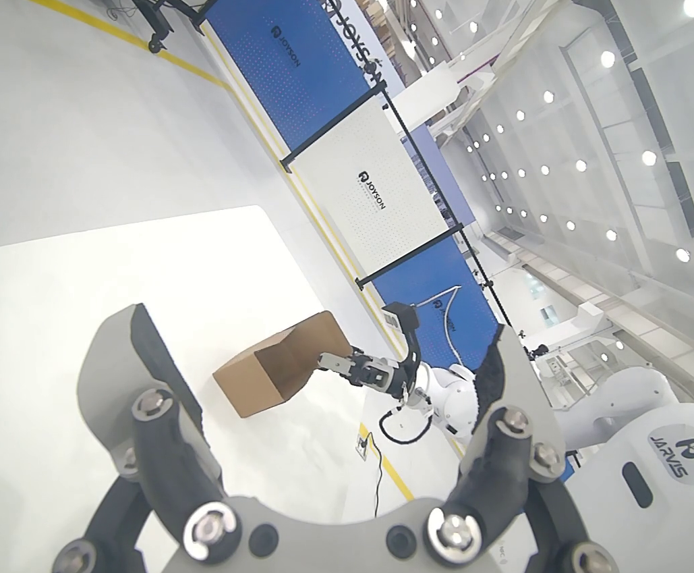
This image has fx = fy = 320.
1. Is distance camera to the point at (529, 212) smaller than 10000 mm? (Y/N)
Y
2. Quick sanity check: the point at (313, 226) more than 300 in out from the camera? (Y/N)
N
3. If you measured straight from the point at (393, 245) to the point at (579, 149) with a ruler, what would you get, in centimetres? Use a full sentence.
The point at (393, 245) and the point at (579, 149) are 420.6 cm apart.
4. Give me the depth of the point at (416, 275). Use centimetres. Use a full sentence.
The point at (416, 275) lies at roughly 332.3 cm from the camera.
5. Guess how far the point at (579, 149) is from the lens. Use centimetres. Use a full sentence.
The point at (579, 149) lies at roughly 526.8 cm from the camera.
